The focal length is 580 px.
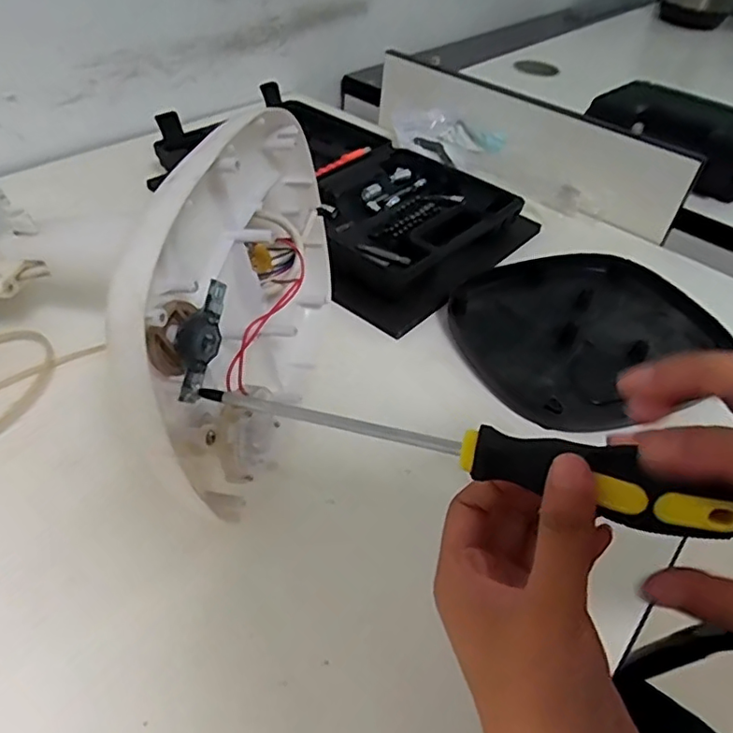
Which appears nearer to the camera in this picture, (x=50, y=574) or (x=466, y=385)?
(x=50, y=574)

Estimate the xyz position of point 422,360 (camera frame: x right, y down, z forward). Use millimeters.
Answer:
(44, -5, 458)

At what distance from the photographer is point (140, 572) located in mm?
311

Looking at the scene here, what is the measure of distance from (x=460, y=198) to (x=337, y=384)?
269 mm

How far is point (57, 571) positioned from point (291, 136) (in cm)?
28.3

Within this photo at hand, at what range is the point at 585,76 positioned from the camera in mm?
1016

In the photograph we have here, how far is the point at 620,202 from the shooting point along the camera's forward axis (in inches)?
24.13

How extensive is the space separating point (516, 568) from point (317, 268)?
0.889 ft

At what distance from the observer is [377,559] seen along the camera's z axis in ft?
1.118

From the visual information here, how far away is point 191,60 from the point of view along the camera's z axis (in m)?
0.691

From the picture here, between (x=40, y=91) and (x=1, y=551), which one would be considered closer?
(x=1, y=551)

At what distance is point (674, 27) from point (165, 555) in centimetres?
141.4

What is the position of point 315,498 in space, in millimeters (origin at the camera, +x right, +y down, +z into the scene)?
(-32, 82, 361)

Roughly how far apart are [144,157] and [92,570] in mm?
424

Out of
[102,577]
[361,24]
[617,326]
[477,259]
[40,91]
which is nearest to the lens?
[102,577]

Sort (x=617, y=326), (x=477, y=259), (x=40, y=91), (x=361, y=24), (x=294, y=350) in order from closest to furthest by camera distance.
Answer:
(x=294, y=350), (x=617, y=326), (x=477, y=259), (x=40, y=91), (x=361, y=24)

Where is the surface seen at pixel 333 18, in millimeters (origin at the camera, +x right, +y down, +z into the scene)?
(-47, -491, 821)

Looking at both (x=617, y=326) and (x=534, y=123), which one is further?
(x=534, y=123)

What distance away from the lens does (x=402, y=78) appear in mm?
704

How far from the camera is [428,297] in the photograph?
0.500 m

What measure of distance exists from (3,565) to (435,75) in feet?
2.092

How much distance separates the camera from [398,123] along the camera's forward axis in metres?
0.714

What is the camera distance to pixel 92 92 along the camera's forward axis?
0.635 m
